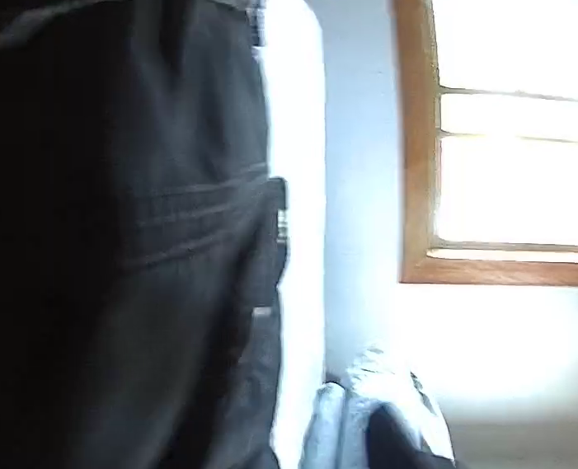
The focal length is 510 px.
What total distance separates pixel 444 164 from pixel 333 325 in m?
0.890

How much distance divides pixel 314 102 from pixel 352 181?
77.3cm

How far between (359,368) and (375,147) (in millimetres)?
928

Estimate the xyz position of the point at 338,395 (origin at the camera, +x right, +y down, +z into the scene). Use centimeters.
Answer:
(16.8, 49.5, 153.0)

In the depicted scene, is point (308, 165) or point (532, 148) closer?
point (308, 165)

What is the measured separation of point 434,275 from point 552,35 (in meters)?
1.239

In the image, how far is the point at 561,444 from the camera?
238.3 centimetres

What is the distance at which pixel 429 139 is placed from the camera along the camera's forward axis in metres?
2.094

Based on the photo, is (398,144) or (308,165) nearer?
(308,165)

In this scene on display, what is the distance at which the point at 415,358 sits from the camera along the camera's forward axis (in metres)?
2.349

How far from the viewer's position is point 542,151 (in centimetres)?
211.9

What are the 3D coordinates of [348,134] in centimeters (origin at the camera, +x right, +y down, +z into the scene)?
(25.5, -41.2, 207.5)

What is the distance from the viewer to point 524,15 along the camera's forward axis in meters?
1.928

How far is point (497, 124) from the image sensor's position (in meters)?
2.119

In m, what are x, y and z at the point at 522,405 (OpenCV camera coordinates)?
(1.261, 0.836, 2.345)

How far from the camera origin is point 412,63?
2006mm

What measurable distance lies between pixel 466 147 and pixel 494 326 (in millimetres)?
835

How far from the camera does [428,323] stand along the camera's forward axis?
2296 mm

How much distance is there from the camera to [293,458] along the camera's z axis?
112.2 centimetres

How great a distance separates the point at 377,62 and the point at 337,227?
71.7 cm
